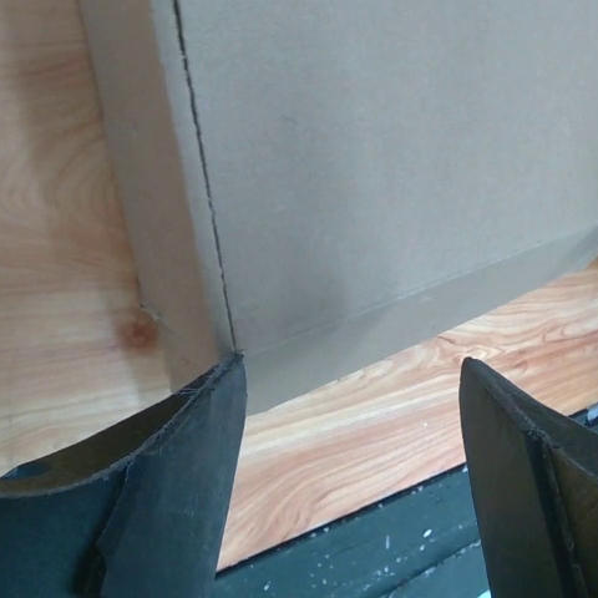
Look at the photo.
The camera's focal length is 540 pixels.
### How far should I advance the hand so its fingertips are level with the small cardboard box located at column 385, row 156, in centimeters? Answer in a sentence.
Moving straight along its axis, the tool tip reaches the level of the small cardboard box located at column 385, row 156 after 5.8cm.

